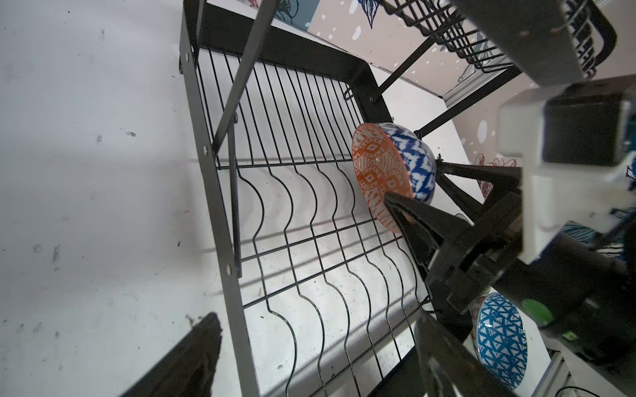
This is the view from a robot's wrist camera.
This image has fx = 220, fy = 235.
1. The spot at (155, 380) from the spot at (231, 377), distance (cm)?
16.9
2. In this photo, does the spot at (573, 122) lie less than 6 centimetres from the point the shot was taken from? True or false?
False
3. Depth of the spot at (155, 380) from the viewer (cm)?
6.2
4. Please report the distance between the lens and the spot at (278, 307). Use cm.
22.9
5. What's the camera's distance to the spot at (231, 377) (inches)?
7.7
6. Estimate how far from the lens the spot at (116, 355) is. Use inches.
6.4
